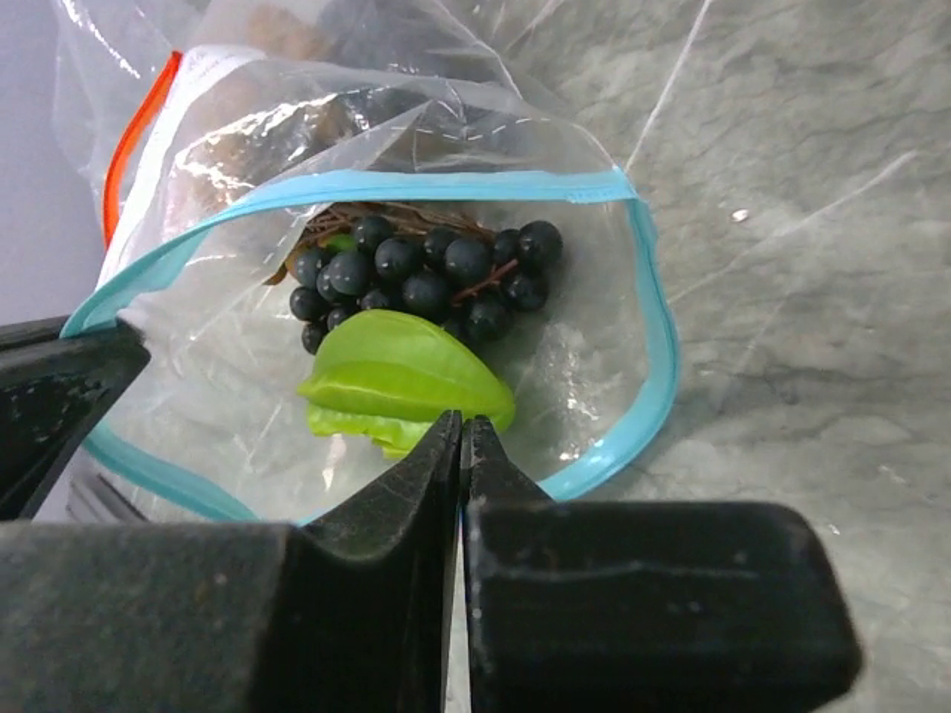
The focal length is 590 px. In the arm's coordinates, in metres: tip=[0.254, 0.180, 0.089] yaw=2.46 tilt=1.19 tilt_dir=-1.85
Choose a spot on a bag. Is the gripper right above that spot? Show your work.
Bag: pixel (315, 115)
Spot straight below the gripper: (629, 424)
Gap right in the picture ≈ -0.117 m
Gap up in the picture ≈ 0.137 m
Picture right, in the arm's axes = (cos(yaw), sin(yaw)) = (cos(2.46), sin(2.46)) = (-0.777, 0.630)
Picture up, in the arm's axes = (-sin(yaw), cos(yaw)) = (-0.630, -0.777)
Move = gap right * picture right + gap up * picture up = -0.117 * (-0.777, 0.630) + 0.137 * (-0.630, -0.777) = (0.005, -0.180) m
Goal = tip + move = (0.254, 0.180) + (0.005, -0.180) = (0.259, 0.000) m
Distance to move = sqrt(0.005^2 + (-0.180)^2) = 0.180 m
Lined up (within 0.02 m)? 0.180 >= 0.02, so no
